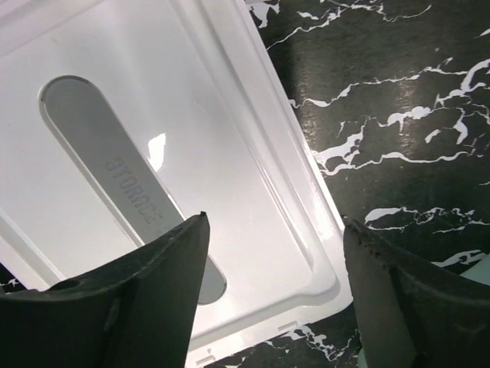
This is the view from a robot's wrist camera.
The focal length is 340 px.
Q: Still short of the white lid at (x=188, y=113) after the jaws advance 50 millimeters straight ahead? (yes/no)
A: yes
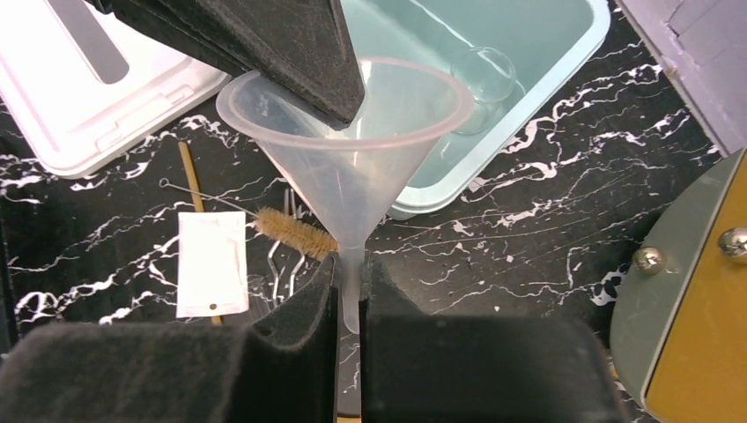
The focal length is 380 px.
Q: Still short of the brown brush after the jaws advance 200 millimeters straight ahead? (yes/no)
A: no
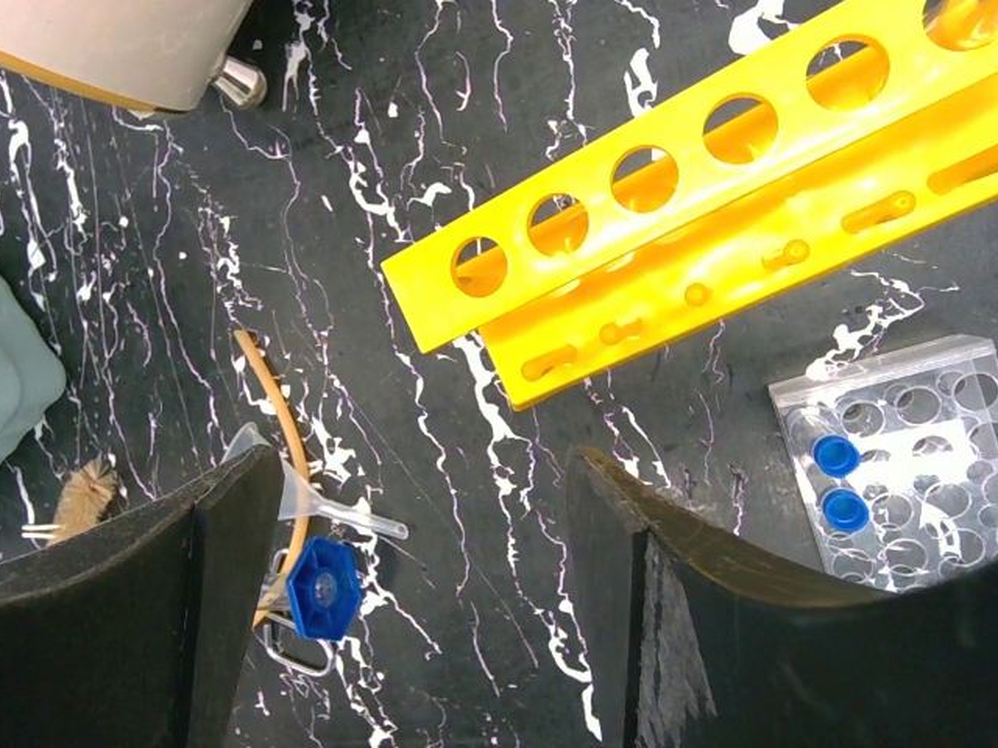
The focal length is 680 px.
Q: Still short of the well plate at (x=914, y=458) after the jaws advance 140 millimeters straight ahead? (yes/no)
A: no
